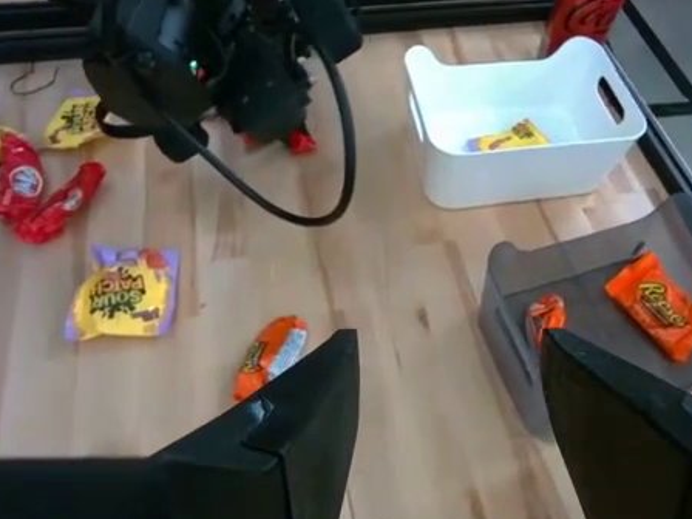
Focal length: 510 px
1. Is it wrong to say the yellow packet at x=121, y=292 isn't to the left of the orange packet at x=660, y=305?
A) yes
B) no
A)
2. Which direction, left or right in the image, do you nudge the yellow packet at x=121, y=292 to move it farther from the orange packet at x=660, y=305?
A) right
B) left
B)
